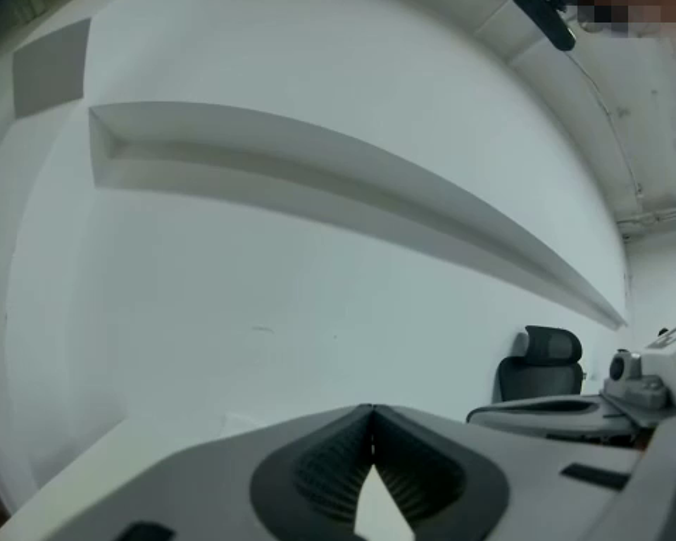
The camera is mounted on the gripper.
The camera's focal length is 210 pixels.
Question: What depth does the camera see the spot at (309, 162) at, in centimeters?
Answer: It's roughly 55.0 centimeters from the lens.

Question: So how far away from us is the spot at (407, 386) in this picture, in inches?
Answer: 20.6 inches from the camera.

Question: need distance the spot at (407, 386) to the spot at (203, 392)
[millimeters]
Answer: Roughly 530 millimeters in a straight line.

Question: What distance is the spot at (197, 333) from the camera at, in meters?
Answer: 0.438 meters, roughly.

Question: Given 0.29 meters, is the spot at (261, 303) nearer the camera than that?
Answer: no

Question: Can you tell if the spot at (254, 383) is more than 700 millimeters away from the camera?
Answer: no

